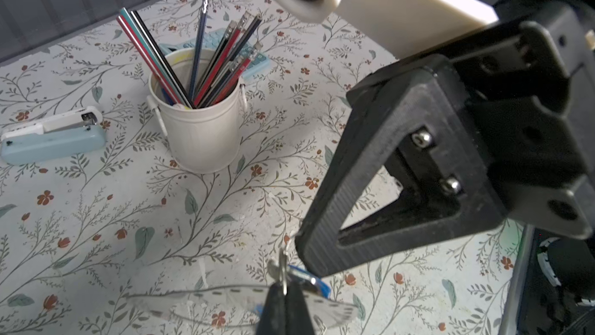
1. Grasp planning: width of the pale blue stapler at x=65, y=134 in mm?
49
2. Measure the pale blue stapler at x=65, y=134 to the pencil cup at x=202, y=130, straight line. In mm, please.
180
